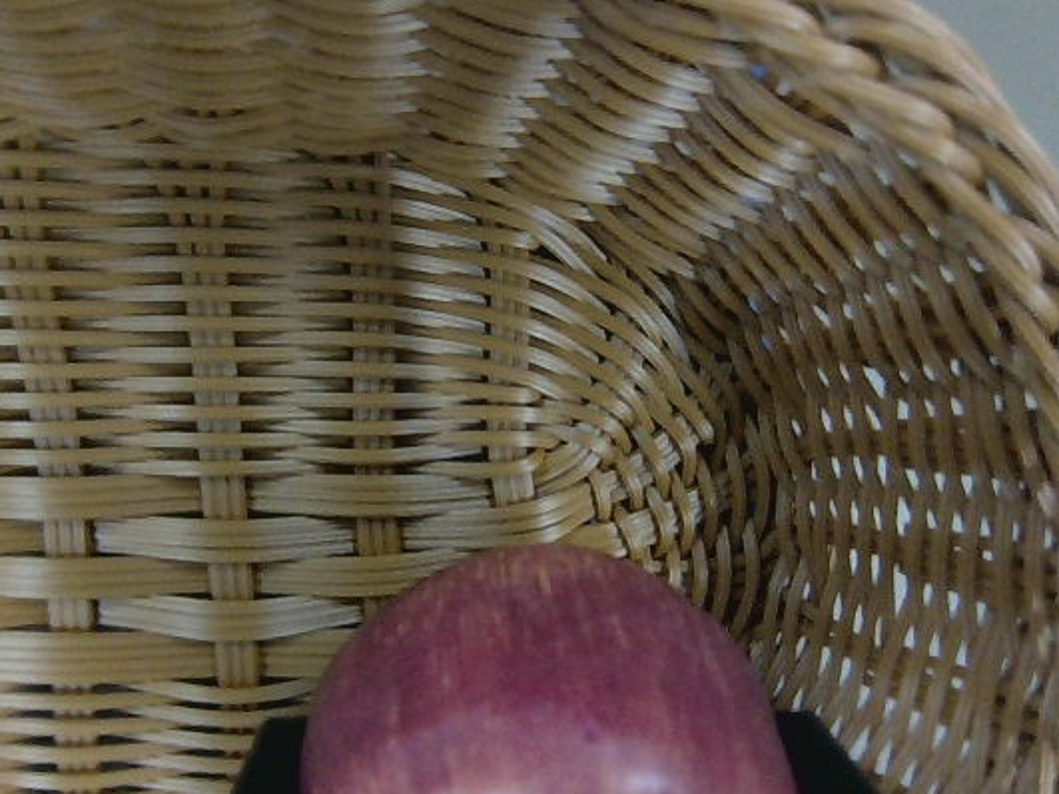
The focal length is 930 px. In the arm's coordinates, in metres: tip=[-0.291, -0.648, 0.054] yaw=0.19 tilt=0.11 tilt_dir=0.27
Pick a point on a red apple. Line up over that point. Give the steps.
Red apple: pixel (553, 739)
Going straight down, the gripper lands at: (501, 663)
Gap right in the picture: about -0.005 m (as if seen from straight overhead; perspective puts the point's pixel right of the landing spot)
Gap up in the picture: about 0.021 m (as if seen from straight overhead; perspective puts the point's pixel below the landing spot)
Picture right, in the arm's axes = (cos(yaw), sin(yaw)) = (cos(0.19), sin(0.19)) = (0.982, 0.189)
Picture up, in the arm's axes = (-sin(yaw), cos(yaw)) = (-0.189, 0.982)
Move = gap right * picture right + gap up * picture up = -0.005 * (0.982, 0.189) + 0.021 * (-0.189, 0.982) = (-0.009, 0.020) m
Goal = tip + move = (-0.291, -0.648) + (-0.009, 0.020) = (-0.300, -0.628) m
Distance to move = sqrt((-0.009)^2 + 0.020^2) = 0.022 m
Lined up to begin with (within 0.02 m)? 0.022 >= 0.02, so no
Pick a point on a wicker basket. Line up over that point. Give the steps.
Wicker basket: pixel (226, 338)
Going straight down, the gripper lands at: (501, 663)
Gap right in the picture: about -0.054 m
Gap up in the picture: about 0.072 m
Picture right, in the arm's axes = (cos(yaw), sin(yaw)) = (cos(0.19), sin(0.19)) = (0.982, 0.189)
Picture up, in the arm's axes = (-sin(yaw), cos(yaw)) = (-0.189, 0.982)
Move = gap right * picture right + gap up * picture up = -0.054 * (0.982, 0.189) + 0.072 * (-0.189, 0.982) = (-0.067, 0.060) m
Goal = tip + move = (-0.291, -0.648) + (-0.067, 0.060) = (-0.358, -0.588) m
Distance to move = sqrt((-0.067)^2 + 0.060^2) = 0.090 m
Lined up to begin with (within 0.02 m)? 0.090 >= 0.02, so no
